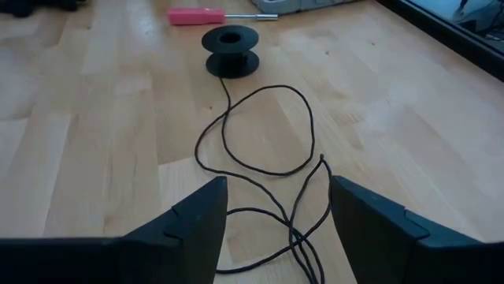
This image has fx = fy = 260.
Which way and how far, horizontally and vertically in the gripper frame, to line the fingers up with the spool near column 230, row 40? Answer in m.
You'd move 0.038 meters to the left and 0.063 meters up.
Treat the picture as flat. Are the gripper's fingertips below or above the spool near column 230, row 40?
The gripper's fingertips appear below the spool near column 230, row 40 in the picture.
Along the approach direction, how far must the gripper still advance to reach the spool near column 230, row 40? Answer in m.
It's 0.232 meters.
